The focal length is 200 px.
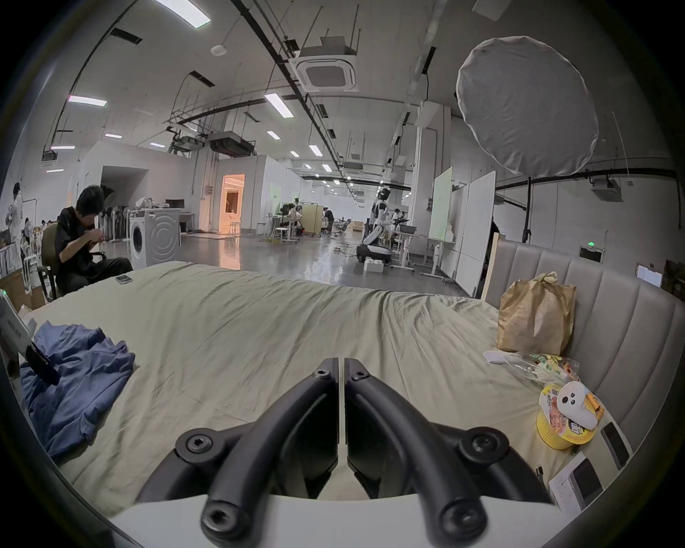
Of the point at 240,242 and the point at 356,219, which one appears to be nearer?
the point at 240,242

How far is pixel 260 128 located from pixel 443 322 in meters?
8.14

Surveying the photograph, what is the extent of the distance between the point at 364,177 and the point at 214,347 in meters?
7.76

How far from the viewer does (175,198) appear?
5.10m

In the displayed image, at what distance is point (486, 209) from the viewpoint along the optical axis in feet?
7.19

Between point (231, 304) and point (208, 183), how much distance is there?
766.8 centimetres

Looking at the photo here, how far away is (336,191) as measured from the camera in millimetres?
7002

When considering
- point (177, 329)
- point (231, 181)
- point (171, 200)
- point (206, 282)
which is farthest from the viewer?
point (231, 181)

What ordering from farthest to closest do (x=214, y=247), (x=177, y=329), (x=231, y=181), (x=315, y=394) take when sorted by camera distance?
(x=231, y=181), (x=214, y=247), (x=177, y=329), (x=315, y=394)

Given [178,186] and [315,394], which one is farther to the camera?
[178,186]

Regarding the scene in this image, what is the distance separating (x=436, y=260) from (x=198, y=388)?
405.0 centimetres

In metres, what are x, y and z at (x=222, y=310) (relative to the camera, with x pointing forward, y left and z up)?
(0.572, 0.388, -0.116)

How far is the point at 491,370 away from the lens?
0.40m

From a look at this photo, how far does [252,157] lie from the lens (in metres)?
5.94

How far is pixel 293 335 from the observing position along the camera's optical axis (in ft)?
1.69

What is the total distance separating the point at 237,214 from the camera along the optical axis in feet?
21.57

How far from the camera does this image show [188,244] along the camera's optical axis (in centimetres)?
435.3

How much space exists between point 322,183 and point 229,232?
12.473 ft

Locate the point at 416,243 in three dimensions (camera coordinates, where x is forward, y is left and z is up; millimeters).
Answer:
(5006, -1902, 803)

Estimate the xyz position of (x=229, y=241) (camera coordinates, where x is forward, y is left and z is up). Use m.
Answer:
(5.184, 3.241, 0.947)

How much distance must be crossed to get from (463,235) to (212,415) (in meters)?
3.64

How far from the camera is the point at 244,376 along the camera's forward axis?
338 mm

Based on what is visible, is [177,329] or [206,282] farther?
[206,282]
